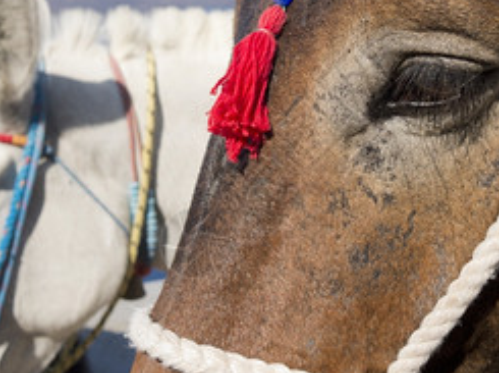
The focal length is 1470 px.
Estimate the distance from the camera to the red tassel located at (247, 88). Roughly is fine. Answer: Roughly 26 inches.
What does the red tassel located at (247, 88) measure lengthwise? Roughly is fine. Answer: Roughly 3 inches.
